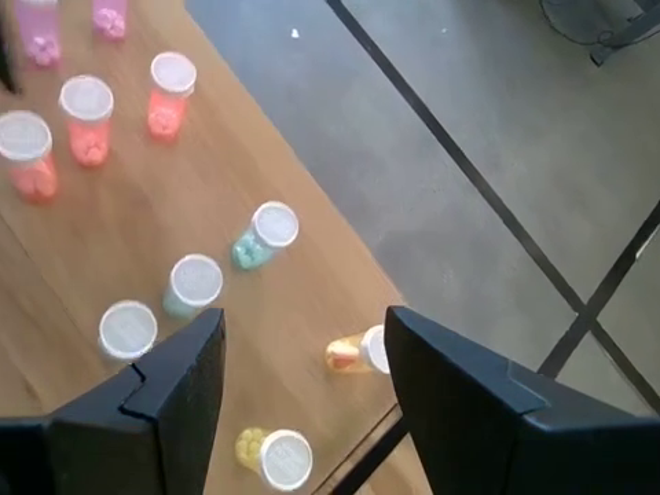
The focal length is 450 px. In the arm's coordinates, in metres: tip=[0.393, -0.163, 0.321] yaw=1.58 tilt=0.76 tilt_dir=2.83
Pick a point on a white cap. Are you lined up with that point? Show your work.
White cap: pixel (128, 323)
Going straight down, the gripper lands at: (200, 376)
Offset right in the picture ≈ -0.045 m
Offset up in the picture ≈ 0.018 m
Picture right, in the arm's axes = (cos(yaw), sin(yaw)) = (cos(1.58), sin(1.58)) = (-0.009, 1.000)
Picture up, in the arm's axes = (-sin(yaw), cos(yaw)) = (-1.000, -0.009)
Move = offset right · picture right + offset up · picture up = -0.045 · (-0.009, 1.000) + 0.018 · (-1.000, -0.009) = (-0.018, -0.045) m
Target = tip + move = (0.393, -0.163) + (-0.018, -0.045) = (0.375, -0.208) m
Length of the move = √((-0.018)² + (-0.045)²) = 0.048 m
Lined up (within 0.02 m)? 0.048 ≥ 0.02, so no
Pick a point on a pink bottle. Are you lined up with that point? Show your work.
Pink bottle: pixel (39, 40)
Going straight down, the gripper lands at: (200, 376)
Offset right in the picture ≈ -0.121 m
Offset up in the picture ≈ 0.202 m
Picture right, in the arm's axes = (cos(yaw), sin(yaw)) = (cos(1.58), sin(1.58)) = (-0.009, 1.000)
Picture up, in the arm's axes = (-sin(yaw), cos(yaw)) = (-1.000, -0.009)
Move = offset right · picture right + offset up · picture up = -0.121 · (-0.009, 1.000) + 0.202 · (-1.000, -0.009) = (-0.201, -0.123) m
Target = tip + move = (0.393, -0.163) + (-0.201, -0.123) = (0.192, -0.286) m
Length of the move = √((-0.201)² + (-0.123)²) = 0.236 m
Lined up (within 0.02 m)? 0.236 ≥ 0.02, so no
